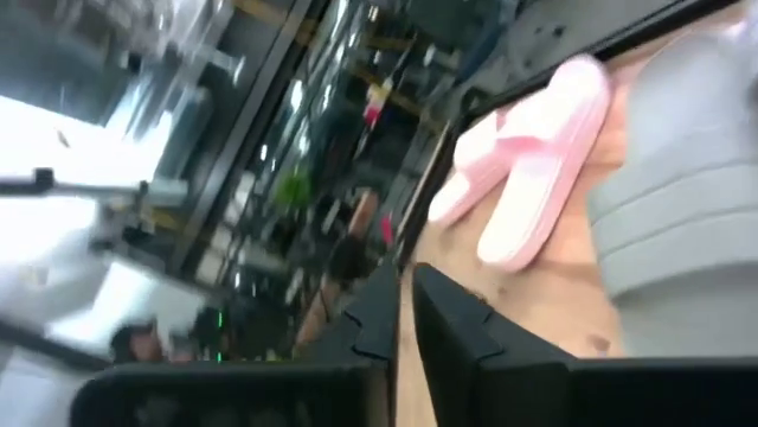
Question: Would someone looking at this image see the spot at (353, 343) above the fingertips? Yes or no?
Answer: No.

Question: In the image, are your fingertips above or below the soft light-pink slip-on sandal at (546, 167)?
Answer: Below.

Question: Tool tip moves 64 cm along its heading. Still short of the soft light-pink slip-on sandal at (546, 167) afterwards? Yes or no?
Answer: No.

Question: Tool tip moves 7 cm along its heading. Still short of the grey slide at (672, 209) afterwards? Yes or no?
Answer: Yes.

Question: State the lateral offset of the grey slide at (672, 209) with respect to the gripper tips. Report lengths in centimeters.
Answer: Right: 13.9 cm.

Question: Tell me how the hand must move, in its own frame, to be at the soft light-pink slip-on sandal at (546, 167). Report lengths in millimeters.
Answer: Right: 159 mm, down: 41 mm, forward: 283 mm.

